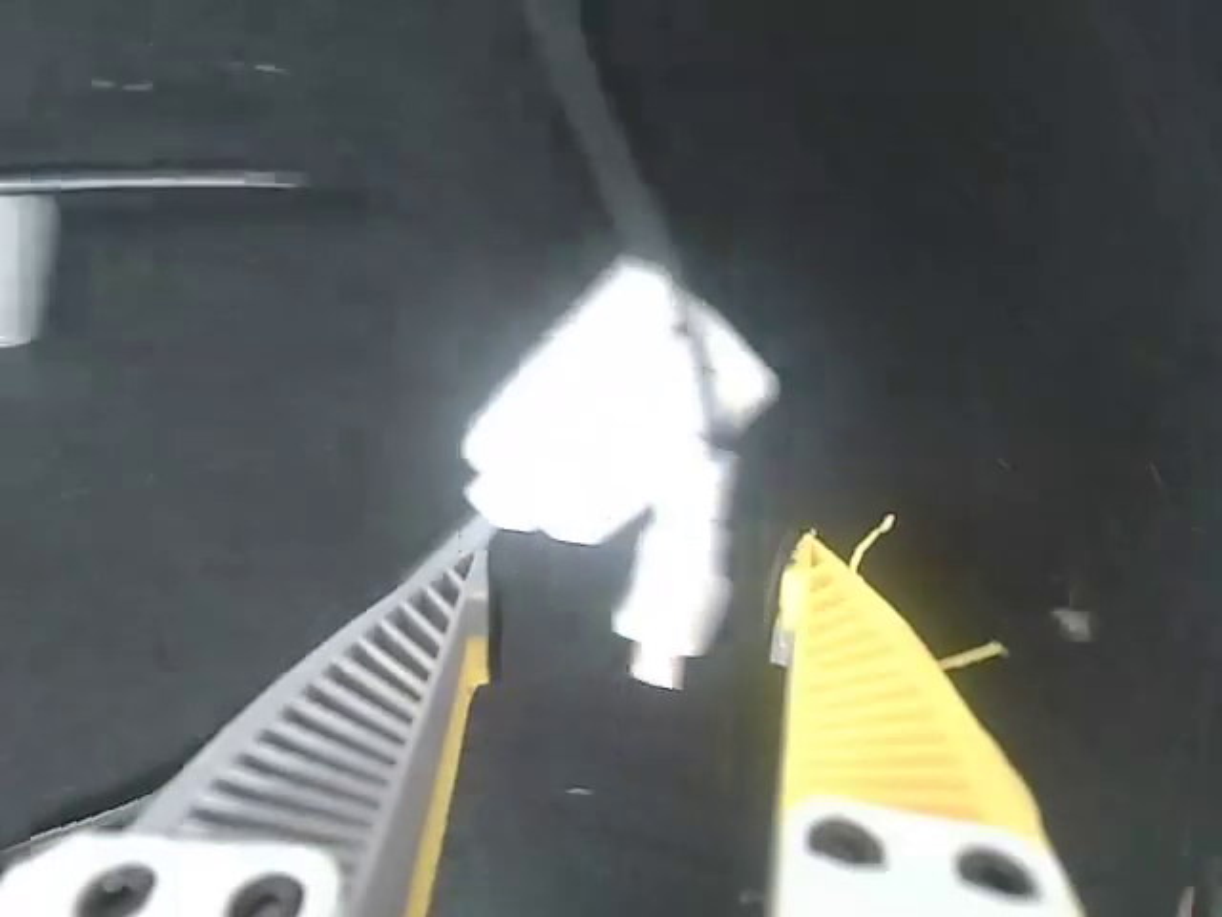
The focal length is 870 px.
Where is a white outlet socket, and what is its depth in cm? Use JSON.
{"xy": [608, 426], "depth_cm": 16.6}
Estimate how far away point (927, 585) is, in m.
0.181
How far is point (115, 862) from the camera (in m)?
0.070
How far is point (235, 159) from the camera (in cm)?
15.8
